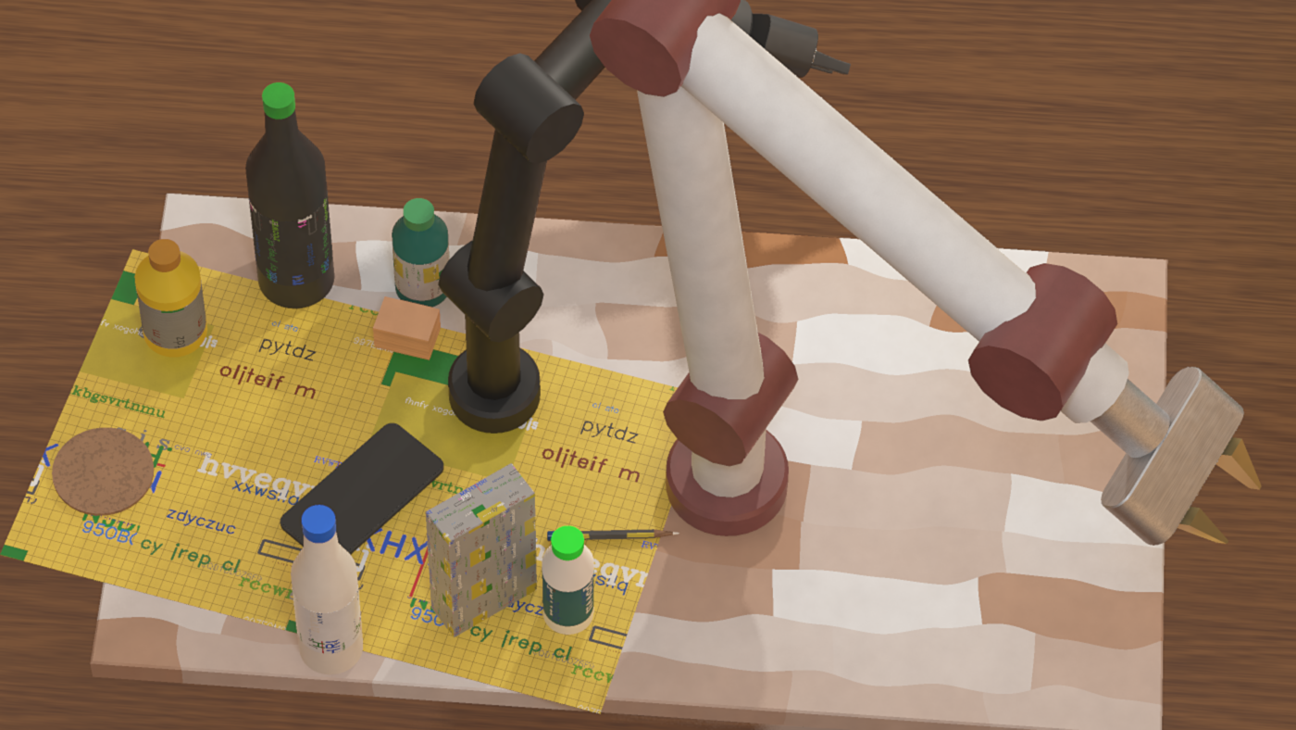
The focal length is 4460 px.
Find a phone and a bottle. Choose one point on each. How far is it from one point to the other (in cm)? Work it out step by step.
Phone: pixel (369, 486), depth ≈ 426.9 cm
Bottle: pixel (289, 207), depth ≈ 424.5 cm
Gap in the image plane ≈ 27.6 cm
Depth gap = 426.9 - 424.5 = 2.4 cm
Straight-line distance = √(gap in the image plane² + depth gap²) = √(27.6² + 2.4²) = 27.7 cm
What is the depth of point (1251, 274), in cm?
515.0
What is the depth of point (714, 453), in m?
4.144
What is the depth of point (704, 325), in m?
4.012
